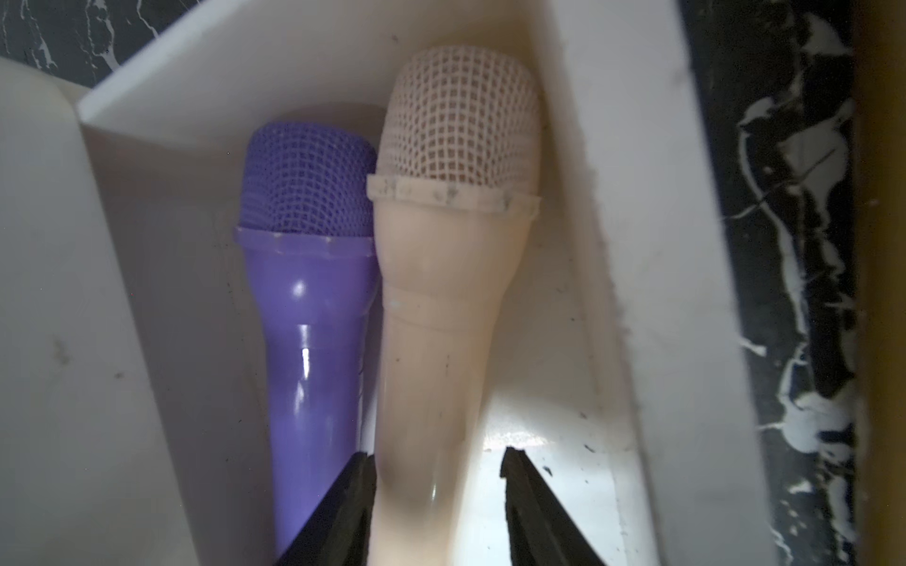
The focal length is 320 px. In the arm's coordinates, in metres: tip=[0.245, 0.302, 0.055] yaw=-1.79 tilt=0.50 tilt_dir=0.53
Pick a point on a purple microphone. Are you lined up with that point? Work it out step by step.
Purple microphone: at (308, 294)
Spot straight below the gripper: (479, 400)
Offset right in the picture ≈ -0.040 m
Offset up in the picture ≈ 0.048 m
Picture right, in the arm's axes = (cos(yaw), sin(yaw)) = (cos(-1.79), sin(-1.79)) = (-0.217, -0.976)
Picture up, in the arm's axes = (-sin(yaw), cos(yaw)) = (0.976, -0.217)
Move = offset right × picture right + offset up × picture up = -0.040 × (-0.217, -0.976) + 0.048 × (0.976, -0.217) = (0.056, 0.029) m
Target = tip + move = (0.245, 0.302) + (0.056, 0.029) = (0.301, 0.331) m
Distance to move = √(0.056² + 0.029²) = 0.063 m
Lined up (within 0.02 m)? 0.063 ≥ 0.02, so no
